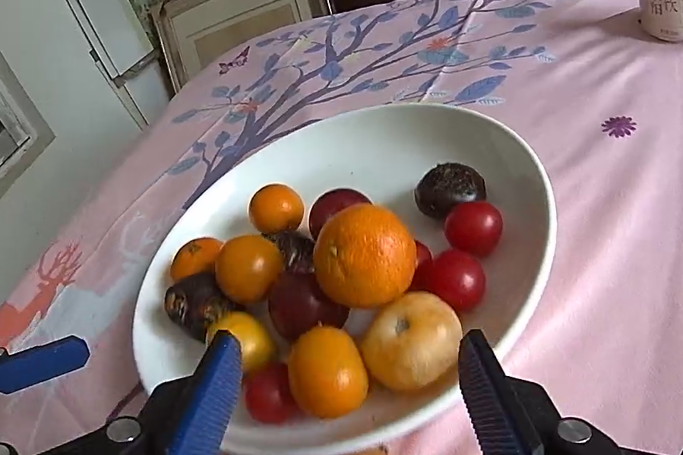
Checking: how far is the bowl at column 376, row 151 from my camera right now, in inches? ~13.3 inches
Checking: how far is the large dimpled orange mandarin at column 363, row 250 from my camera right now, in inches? ~7.7 inches
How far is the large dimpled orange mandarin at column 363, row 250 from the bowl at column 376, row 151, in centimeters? ~15.6 centimeters
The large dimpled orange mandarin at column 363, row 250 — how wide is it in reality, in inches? ~1.8 inches
